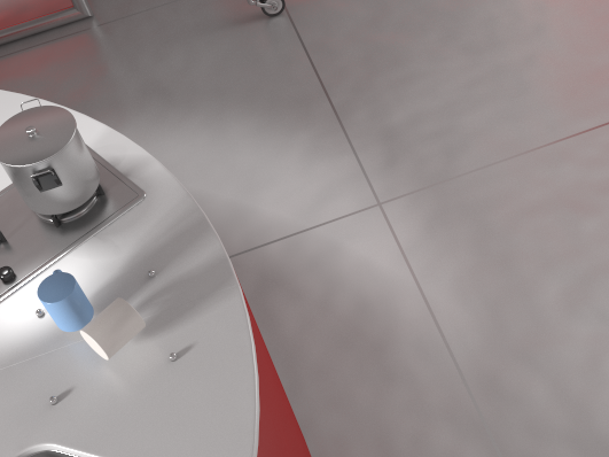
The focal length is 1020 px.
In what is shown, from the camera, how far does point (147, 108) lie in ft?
13.2

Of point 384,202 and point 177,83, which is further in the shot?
point 177,83

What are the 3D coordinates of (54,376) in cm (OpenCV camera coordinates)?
(-50, 30, 210)

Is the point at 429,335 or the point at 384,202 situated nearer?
the point at 429,335

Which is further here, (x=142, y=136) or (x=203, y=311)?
(x=142, y=136)

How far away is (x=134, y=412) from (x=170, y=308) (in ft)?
0.83

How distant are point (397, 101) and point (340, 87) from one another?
24 centimetres

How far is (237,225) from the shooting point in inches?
138

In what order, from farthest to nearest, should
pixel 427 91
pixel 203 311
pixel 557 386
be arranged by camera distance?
1. pixel 427 91
2. pixel 557 386
3. pixel 203 311

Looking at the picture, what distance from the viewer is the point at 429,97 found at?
375cm

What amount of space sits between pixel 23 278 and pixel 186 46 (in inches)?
83.1

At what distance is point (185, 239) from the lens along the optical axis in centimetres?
228

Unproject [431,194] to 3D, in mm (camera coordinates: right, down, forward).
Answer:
(430, -115, 3424)

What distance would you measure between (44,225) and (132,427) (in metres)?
0.62

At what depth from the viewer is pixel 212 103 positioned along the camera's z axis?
396 cm

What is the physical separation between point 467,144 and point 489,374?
3.16 feet

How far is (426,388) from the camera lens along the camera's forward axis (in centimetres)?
292

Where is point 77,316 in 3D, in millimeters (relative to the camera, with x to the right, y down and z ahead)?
(-458, 180, 2118)

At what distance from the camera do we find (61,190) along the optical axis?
7.56 ft

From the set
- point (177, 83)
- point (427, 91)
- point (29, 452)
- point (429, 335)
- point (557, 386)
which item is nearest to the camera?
point (29, 452)

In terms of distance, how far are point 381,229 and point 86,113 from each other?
137 cm

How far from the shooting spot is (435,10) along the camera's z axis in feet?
13.4

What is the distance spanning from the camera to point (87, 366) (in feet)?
6.89
